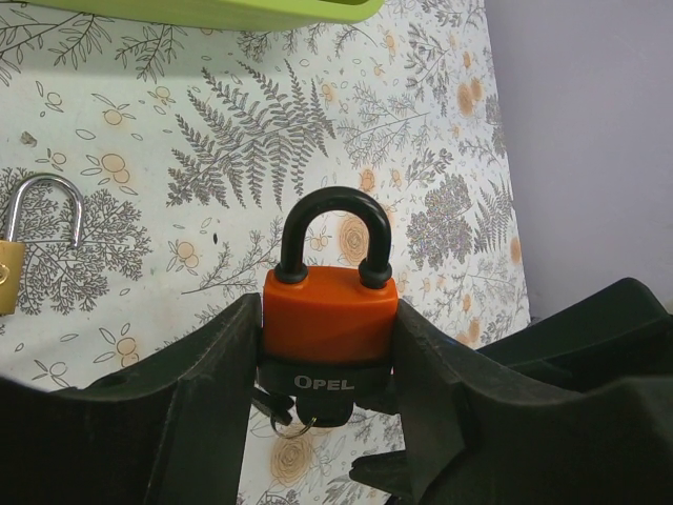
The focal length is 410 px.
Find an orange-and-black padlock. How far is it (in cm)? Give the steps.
Location: (328, 315)
Opposite edges: (263, 302), (396, 311)
Size in the image = sqrt((396 - 263)^2 + (311 - 302)^2) = 133 px
Real size ≈ 4.0 cm
Distance from the camera = focal length * real size / size in the image = 410 * 4.0 / 133 = 12.3 cm
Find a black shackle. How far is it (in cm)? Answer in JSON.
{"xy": [374, 268], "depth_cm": 12.2}
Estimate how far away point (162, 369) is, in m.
0.081
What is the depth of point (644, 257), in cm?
56.5
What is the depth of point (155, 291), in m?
0.227
